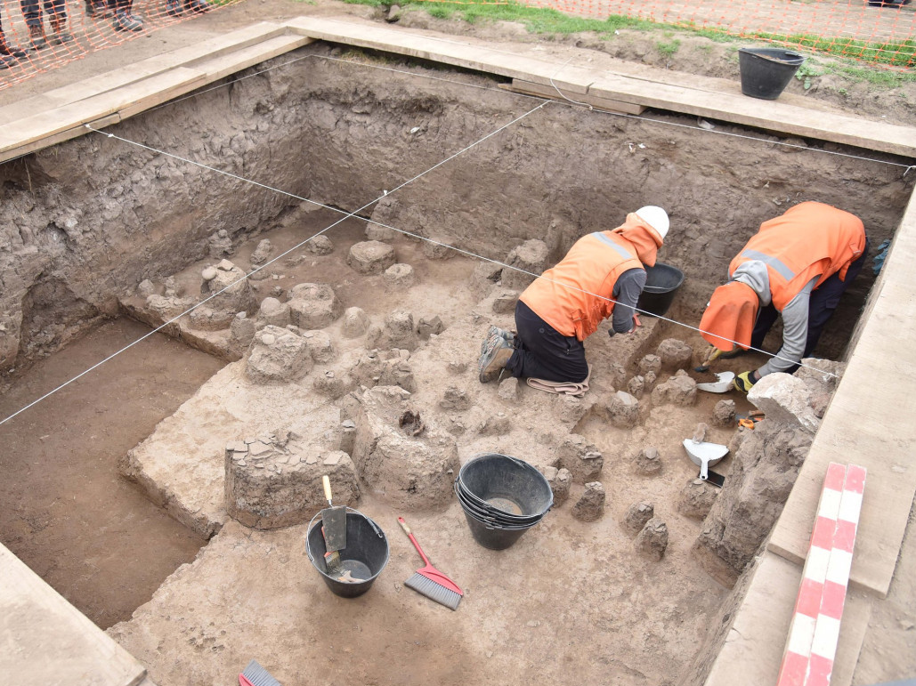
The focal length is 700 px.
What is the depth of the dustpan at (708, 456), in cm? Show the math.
Edge pixels: (686, 452), (728, 452)
Physical size ~ 28.5 cm
Size in pixels = 728 - 686 = 42 px
Depth = focal length * physical size / size in pixels = 700 * 28.5 / 42 = 475.0 cm
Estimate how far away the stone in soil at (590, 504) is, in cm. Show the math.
Edge pixels: (588, 482), (588, 522)
Physical size ~ 24.1 cm
Size in pixels = 522 - 482 = 40 px
Depth = focal length * physical size / size in pixels = 700 * 24.1 / 40 = 421.8 cm
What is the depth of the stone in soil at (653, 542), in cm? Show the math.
Edge pixels: (654, 517), (654, 561)
Physical size ~ 24.9 cm
Size in pixels = 561 - 517 = 44 px
Depth = focal length * physical size / size in pixels = 700 * 24.9 / 44 = 396.1 cm
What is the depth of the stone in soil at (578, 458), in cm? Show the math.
Edge pixels: (579, 434), (579, 483)
Physical size ~ 31.1 cm
Size in pixels = 483 - 434 = 49 px
Depth = focal length * physical size / size in pixels = 700 * 31.1 / 49 = 444.3 cm
